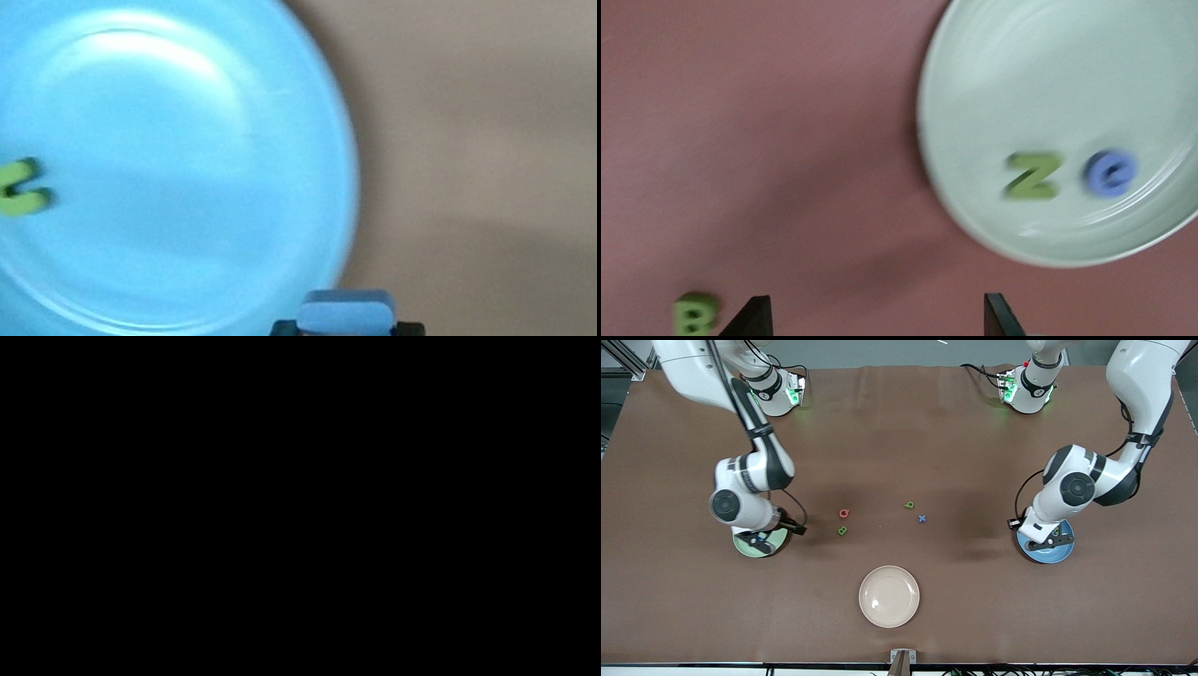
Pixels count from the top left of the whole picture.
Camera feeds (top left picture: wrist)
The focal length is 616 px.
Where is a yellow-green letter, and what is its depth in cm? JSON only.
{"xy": [6, 186], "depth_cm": 26.6}
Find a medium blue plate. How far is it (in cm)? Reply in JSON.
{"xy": [112, 158], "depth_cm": 26.6}
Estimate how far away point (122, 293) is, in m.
0.279
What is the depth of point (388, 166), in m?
0.264
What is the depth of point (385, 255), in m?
0.272
